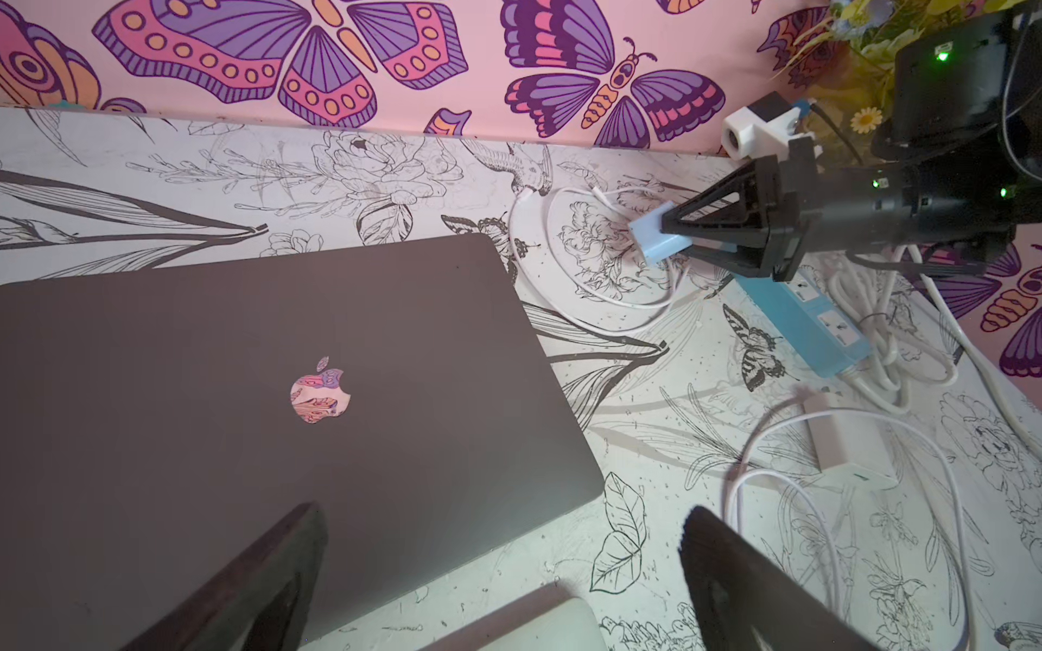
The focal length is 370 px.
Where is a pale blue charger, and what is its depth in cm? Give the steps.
Pixel: (647, 241)
Opposite edges: (649, 212), (671, 255)
Span in the image = √((671 - 649)² + (255 - 212)²) = 48 px
True span ≈ 4.1 cm
Distance from the camera = focal length · true span / span in the image = 370 · 4.1 / 48 = 31.6 cm
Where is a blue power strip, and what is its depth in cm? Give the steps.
Pixel: (811, 321)
Opposite edges: (781, 334), (825, 295)
Span in the image = √((825 - 781)² + (334 - 295)²) = 59 px
True span ≈ 5.8 cm
Distance from the camera = focal length · true span / span in the image = 370 · 5.8 / 59 = 36.4 cm
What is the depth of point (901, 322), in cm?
44.3
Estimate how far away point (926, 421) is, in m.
0.355
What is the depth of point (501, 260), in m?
0.329
